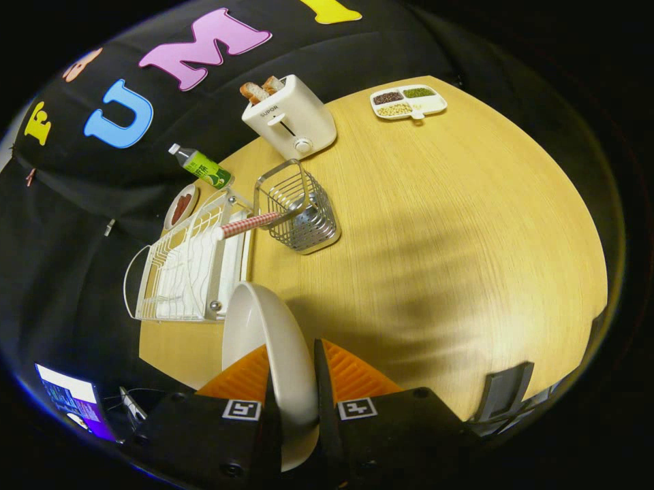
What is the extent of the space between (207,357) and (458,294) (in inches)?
16.05

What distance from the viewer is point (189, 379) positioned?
0.303 metres

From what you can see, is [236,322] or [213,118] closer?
[236,322]

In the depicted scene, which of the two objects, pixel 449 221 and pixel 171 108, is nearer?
pixel 449 221

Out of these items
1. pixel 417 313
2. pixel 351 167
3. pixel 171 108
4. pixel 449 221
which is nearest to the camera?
pixel 417 313

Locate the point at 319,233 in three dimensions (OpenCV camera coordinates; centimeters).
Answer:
(-0.9, -1.6, 27.8)

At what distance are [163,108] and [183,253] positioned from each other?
0.567 m

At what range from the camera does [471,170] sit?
0.776ft

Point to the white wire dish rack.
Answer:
(185, 269)

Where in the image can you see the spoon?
(251, 224)

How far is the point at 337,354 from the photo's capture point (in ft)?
0.369

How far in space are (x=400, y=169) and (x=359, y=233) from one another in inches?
5.08

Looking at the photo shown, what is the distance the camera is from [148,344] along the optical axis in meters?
0.438

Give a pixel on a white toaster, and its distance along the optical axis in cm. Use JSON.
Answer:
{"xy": [291, 119], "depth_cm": 32.4}

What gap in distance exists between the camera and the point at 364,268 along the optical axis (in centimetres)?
25.4

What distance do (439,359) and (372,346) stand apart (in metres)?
0.073

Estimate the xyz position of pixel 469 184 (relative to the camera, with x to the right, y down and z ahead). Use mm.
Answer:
(183, -89, 231)

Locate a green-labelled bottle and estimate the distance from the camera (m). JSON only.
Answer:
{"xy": [202, 165], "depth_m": 0.458}

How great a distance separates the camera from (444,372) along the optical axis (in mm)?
154

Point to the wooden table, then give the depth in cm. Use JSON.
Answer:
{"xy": [438, 238], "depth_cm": 22.5}

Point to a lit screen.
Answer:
(69, 401)

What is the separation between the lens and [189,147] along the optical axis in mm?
613

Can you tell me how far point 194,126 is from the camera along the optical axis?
0.545 metres
